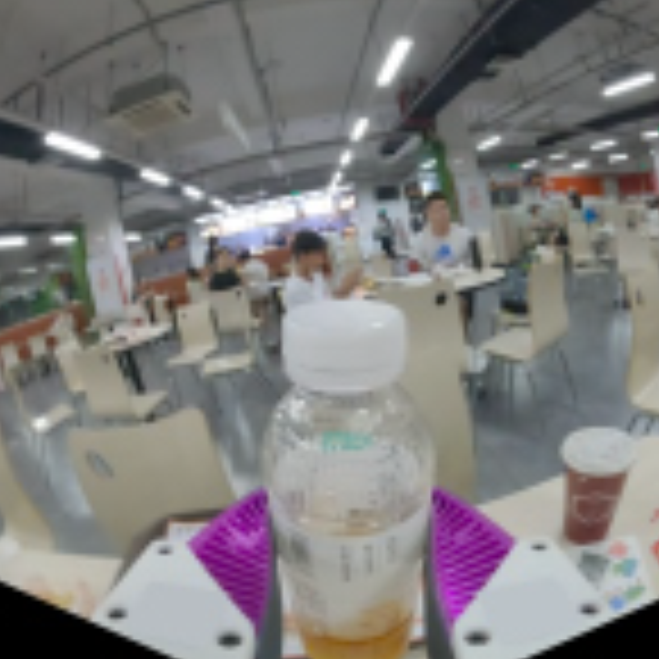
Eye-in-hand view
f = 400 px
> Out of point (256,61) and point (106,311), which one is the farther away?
point (106,311)
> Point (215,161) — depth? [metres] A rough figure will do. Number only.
7.2
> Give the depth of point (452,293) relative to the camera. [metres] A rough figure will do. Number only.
1.7
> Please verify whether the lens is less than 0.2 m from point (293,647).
no
